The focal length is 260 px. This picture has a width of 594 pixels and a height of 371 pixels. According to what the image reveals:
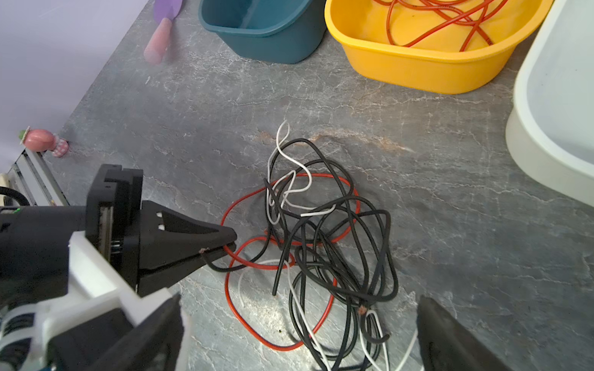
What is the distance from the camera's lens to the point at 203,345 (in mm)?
264

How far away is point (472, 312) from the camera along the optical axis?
18.8 centimetres

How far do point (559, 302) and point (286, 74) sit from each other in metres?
0.308

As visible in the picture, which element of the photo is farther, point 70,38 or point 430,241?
point 70,38

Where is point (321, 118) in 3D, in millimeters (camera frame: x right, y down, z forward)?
(27, -70, 276)

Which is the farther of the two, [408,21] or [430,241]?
[408,21]

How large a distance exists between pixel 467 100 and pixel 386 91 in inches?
2.79

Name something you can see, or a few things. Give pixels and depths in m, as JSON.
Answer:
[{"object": "table", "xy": [483, 167], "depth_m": 0.205}, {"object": "yellow bin", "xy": [423, 73], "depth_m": 0.204}]

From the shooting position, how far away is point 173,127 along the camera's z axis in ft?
1.217

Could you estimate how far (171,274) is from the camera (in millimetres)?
189

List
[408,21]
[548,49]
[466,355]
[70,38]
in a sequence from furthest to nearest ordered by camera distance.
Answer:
1. [70,38]
2. [408,21]
3. [548,49]
4. [466,355]

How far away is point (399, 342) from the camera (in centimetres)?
20.1

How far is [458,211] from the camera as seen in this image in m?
0.205

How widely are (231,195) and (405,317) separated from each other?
203 mm

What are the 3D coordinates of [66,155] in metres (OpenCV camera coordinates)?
(-0.426, -0.053, 0.472)

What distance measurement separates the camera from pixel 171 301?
0.092 meters

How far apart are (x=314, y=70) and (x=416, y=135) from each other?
0.457ft

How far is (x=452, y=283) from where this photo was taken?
0.644ft
